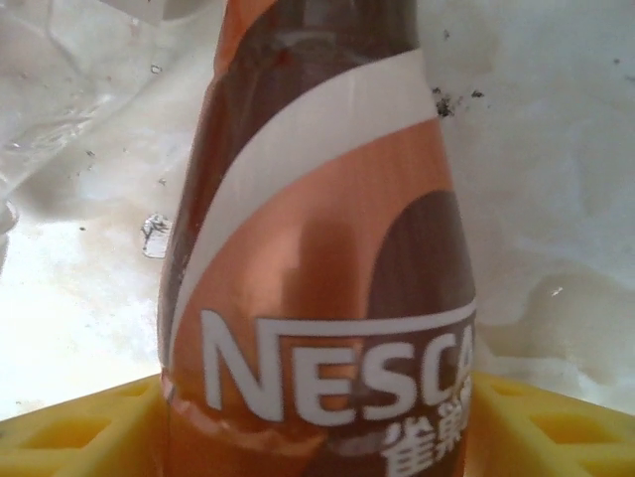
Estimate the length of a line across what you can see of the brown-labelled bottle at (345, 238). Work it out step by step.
Actual span: about 5.3 cm
Endpoints: (172, 238), (463, 238)
Span in the image = 463 - 172 = 291 px
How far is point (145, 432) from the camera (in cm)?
7.2
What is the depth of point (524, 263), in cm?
9.3
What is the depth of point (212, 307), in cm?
6.2
